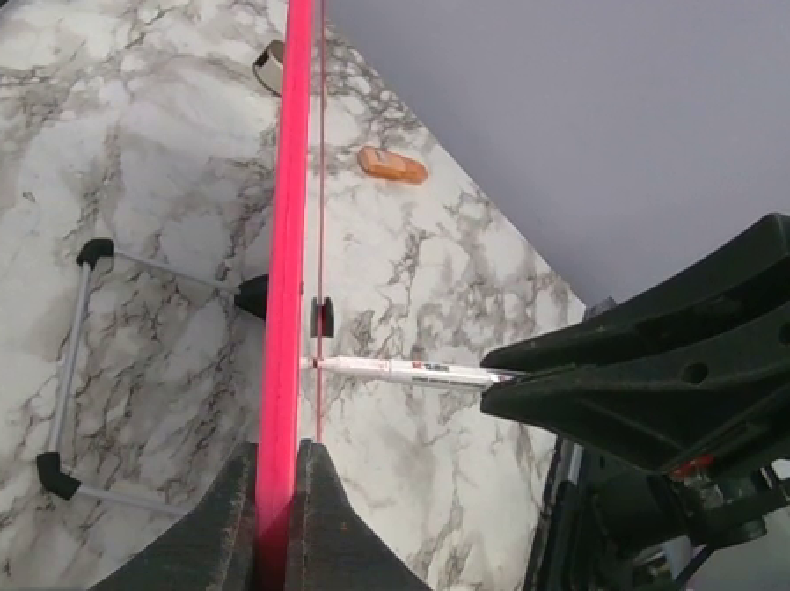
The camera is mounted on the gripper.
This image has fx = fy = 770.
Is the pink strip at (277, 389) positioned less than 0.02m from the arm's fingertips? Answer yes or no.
no
